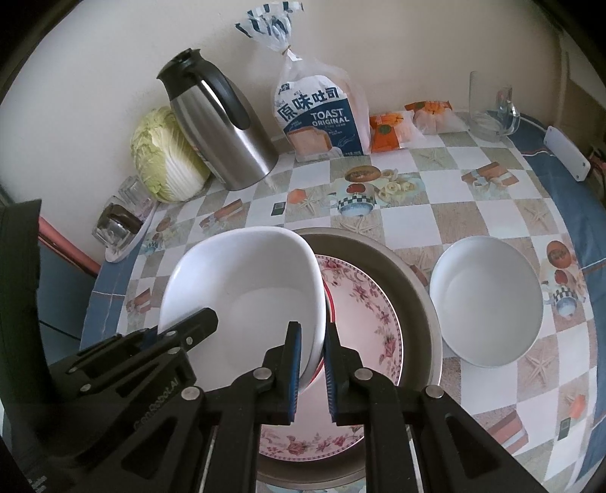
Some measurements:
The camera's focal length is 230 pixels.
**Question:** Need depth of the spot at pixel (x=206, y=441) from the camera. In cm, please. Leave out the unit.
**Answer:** 5.5

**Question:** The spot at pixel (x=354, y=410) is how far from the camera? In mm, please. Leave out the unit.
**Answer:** 62

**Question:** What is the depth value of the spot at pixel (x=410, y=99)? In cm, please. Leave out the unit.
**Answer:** 34.2

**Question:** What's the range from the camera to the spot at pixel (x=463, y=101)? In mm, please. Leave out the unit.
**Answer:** 304

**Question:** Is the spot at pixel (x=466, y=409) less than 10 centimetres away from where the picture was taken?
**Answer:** Nope.

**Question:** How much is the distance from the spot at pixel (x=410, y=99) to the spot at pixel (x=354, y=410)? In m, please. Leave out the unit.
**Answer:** 0.510

